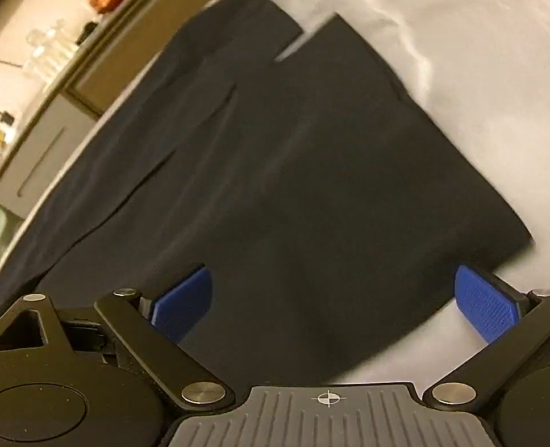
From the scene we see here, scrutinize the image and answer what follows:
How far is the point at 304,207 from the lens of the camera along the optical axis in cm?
23.5

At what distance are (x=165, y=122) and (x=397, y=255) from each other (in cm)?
29.7

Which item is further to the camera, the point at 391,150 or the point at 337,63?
the point at 337,63

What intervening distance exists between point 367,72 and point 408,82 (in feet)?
0.114

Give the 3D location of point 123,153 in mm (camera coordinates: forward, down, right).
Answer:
(424, -70, -161)

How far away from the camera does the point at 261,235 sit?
244 mm

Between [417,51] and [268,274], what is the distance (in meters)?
0.157

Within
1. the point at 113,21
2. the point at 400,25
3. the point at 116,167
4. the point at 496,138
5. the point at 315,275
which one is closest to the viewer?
the point at 496,138

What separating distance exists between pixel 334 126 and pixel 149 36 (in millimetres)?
1255

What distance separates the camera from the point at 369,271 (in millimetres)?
192

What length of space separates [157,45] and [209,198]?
1208 mm

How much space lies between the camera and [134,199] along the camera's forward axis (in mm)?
373

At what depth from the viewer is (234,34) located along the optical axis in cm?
40.0

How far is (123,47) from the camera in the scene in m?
1.270

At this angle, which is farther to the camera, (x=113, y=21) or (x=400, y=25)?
(x=113, y=21)

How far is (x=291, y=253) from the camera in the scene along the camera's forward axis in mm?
226

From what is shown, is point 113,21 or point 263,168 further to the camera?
point 113,21

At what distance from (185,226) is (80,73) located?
4.189 ft

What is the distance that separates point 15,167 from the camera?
4.760ft

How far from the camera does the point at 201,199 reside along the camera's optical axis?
0.990ft

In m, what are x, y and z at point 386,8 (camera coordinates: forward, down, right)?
(0.266, -0.152, 0.076)

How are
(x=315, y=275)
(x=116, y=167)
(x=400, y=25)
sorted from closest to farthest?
(x=315, y=275) → (x=400, y=25) → (x=116, y=167)

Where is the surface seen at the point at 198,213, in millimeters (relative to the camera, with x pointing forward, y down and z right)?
(295, -6, -54)
